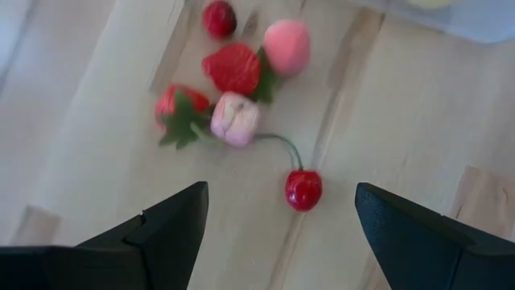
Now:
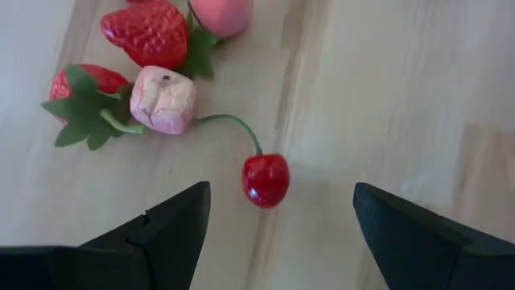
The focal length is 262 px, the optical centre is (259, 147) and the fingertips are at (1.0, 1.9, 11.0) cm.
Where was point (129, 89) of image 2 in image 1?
[212, 108]
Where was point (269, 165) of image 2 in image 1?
[308, 179]
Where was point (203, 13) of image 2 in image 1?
[275, 59]
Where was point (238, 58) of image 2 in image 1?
[292, 90]
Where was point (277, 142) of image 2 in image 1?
[313, 160]
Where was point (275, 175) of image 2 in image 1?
[311, 187]
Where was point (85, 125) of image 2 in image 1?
[178, 131]
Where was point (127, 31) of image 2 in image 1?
[220, 69]
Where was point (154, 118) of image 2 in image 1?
[228, 133]
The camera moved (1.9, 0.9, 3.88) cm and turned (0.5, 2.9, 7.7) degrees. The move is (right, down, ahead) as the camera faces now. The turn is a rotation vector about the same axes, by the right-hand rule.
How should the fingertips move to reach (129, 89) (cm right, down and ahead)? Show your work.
Match in image 1: (212, 108)
Lens distortion: small
Corrected for the turn = (212, 108) rotated by (-0.5, -2.9, -7.7) degrees = (194, 118)
Disparity in x = 194 - 129 = 65 px
Pixels from centre = 194 - 259 = -65 px
Depth = (focal length · move right - pixels from centre · move ahead) / disparity = (262 · 1.9 - (-65) · 3.88) / 65 = (497.8 - (-252.2)) / 65 = 750 / 65 = 11.5 cm
Right of the camera = (x - centre x) · depth / focal length = (129 - 259) · 11.5 / 262 = -5.7 cm
Down from the camera = (y - centre y) · depth / focal length = (89 - 147) · 11.5 / 262 = -2.5 cm
Offset = (right, down, depth) - fingertips = (-5.7, -2.5, 11.5) - (1.0, 1.9, 11.0) = (-6.7, -4.4, 0.5) cm
Is that point where the fingertips would close? no
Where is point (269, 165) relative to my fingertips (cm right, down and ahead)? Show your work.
Match in image 1: (308, 179)
Lens distortion: small
Corrected for the turn = (308, 179) rotated by (-0.5, -2.9, -7.7) degrees = (298, 175)
Disparity in x = 298 - 269 = 29 px
Pixels from centre = 298 - 259 = 39 px
Depth = (focal length · move right - pixels from centre · move ahead) / disparity = (262 · 1.9 - 39 · 3.88) / 29 = (497.8 - 151.32) / 29 = 346.48 / 29 = 11.9 cm
Right of the camera = (x - centre x) · depth / focal length = (269 - 259) · 11.9 / 262 = 0.5 cm
Down from the camera = (y - centre y) · depth / focal length = (165 - 147) · 11.9 / 262 = 0.8 cm
Offset = (right, down, depth) - fingertips = (0.5, 0.8, 11.9) - (1.0, 1.9, 11.0) = (-0.5, -1.1, 0.9) cm
Is that point where the fingertips would close? maybe
